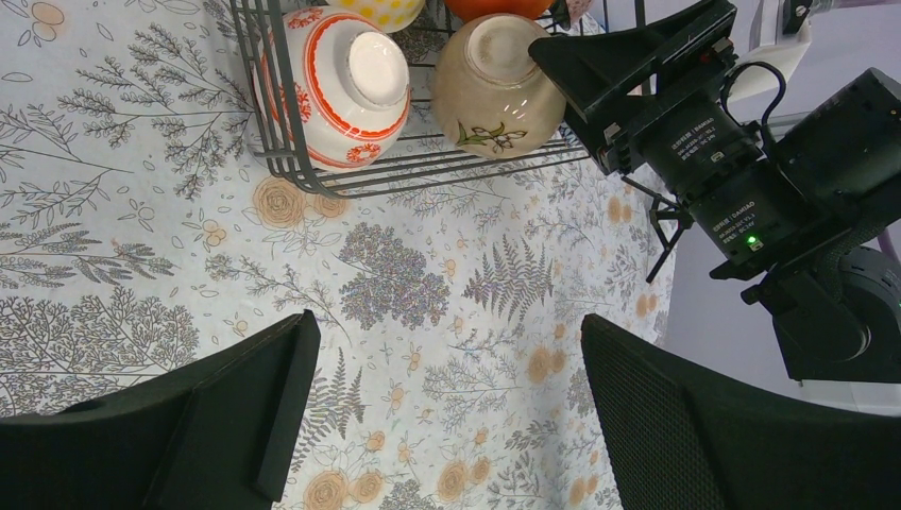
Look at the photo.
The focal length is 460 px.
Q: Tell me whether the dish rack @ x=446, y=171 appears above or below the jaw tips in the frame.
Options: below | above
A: above
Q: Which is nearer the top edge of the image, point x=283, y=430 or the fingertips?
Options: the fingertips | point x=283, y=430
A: the fingertips
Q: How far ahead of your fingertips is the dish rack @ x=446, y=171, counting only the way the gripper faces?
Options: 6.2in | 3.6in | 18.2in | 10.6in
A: 10.6in
